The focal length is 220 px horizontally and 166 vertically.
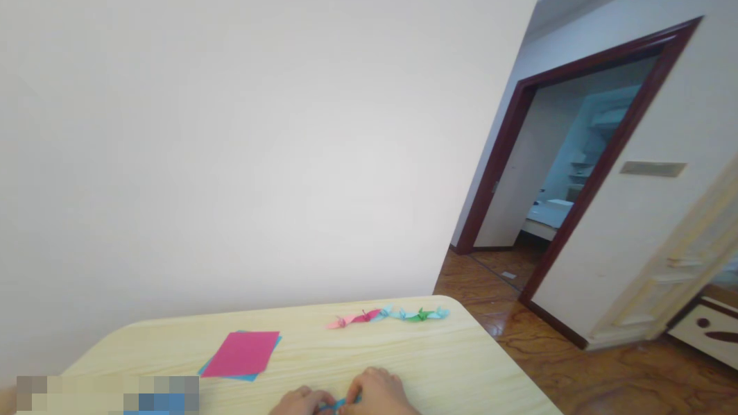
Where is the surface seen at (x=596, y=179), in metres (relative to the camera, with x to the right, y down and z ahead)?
(1.319, -0.211, 1.240)

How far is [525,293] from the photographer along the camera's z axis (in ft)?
5.087

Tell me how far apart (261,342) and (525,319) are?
1617mm

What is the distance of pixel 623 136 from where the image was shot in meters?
1.161

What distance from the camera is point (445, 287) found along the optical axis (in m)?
1.629

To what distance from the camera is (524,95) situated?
1793 mm

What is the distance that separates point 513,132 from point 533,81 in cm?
46.5

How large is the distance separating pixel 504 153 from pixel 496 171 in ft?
0.716

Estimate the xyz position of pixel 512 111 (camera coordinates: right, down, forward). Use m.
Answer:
(1.192, -1.053, 1.838)

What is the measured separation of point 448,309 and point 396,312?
142 millimetres

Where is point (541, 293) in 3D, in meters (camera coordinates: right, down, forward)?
(1.163, 0.771, 1.398)

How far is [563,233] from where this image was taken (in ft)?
4.490

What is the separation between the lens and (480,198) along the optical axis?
2144mm

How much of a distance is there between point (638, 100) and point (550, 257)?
1.226 meters

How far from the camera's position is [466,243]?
7.717ft

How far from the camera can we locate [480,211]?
7.216ft

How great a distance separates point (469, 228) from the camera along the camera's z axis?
227.7 centimetres
